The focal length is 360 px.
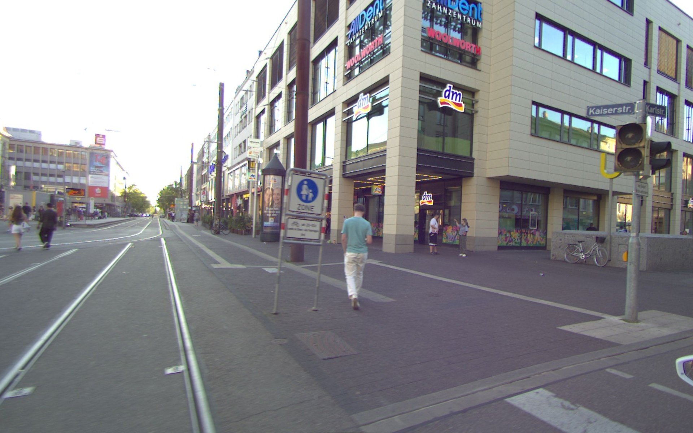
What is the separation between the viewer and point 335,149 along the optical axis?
2135 cm

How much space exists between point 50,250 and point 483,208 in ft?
61.4

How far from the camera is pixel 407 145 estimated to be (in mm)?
16146

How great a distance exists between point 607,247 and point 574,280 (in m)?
5.03

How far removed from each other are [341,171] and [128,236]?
42.6 ft

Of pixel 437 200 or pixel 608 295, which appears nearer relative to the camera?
pixel 608 295

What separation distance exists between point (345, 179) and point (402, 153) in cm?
591

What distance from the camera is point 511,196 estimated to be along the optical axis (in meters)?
55.5

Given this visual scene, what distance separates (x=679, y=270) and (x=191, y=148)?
60319mm

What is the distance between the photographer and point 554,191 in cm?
2162

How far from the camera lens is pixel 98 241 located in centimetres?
1701

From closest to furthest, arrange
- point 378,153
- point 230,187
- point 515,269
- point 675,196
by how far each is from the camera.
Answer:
point 515,269, point 378,153, point 675,196, point 230,187

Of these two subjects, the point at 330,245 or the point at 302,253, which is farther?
the point at 330,245

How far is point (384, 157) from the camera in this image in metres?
16.6

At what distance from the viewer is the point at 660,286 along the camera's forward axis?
10357 mm

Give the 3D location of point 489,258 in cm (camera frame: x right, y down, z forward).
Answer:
(617, 166, 1559)

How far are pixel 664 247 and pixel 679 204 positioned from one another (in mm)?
23606

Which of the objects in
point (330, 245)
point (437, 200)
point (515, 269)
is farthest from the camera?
point (437, 200)

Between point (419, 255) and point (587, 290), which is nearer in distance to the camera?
point (587, 290)

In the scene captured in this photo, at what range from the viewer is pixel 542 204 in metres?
21.9

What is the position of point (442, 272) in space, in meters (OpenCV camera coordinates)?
(2.87, 1.56, 10.90)

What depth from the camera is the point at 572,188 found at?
73.2ft

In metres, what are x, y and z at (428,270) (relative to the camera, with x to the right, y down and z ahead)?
(2.47, 1.52, 11.09)
